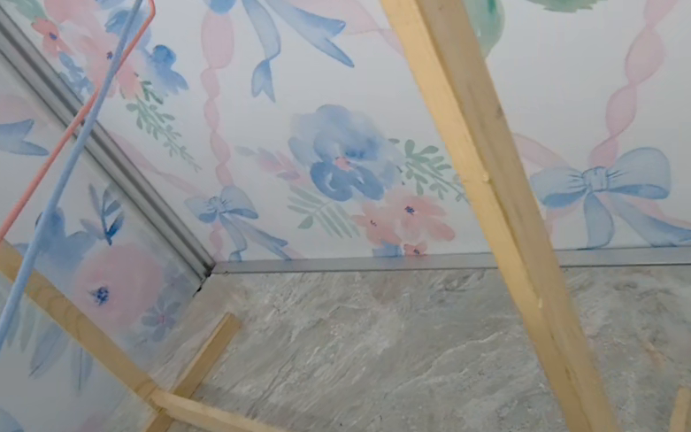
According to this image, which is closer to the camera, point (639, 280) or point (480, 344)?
point (639, 280)

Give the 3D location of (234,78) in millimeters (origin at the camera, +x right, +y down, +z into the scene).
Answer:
(-124, -152, 737)

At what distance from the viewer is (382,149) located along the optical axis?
702mm

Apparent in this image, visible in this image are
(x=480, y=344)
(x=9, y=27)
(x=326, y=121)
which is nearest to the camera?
(x=480, y=344)

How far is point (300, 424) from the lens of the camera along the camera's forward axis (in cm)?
67.2

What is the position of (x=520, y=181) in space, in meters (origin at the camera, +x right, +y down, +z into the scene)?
(0.065, -0.012, 0.211)

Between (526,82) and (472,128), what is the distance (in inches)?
15.90

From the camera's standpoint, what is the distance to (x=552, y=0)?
0.49 meters

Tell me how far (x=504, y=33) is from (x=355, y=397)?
0.39 m

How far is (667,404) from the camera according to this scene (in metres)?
0.47

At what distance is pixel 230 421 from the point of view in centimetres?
66.5

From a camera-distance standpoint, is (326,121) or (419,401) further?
(326,121)

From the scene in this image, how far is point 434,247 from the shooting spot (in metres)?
0.78

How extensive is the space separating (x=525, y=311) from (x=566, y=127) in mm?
382

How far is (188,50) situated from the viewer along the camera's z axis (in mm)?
742

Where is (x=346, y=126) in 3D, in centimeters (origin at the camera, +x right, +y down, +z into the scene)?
(0.7, -9.8, 70.6)

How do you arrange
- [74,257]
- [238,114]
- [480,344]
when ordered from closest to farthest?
[480,344], [238,114], [74,257]

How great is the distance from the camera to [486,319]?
636 millimetres

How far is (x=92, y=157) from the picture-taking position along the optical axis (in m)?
0.94

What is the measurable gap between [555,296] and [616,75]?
350 millimetres

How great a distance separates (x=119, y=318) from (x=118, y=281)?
5.1 cm

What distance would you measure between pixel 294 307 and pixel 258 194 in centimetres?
15.7

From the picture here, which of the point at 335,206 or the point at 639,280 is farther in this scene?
the point at 335,206
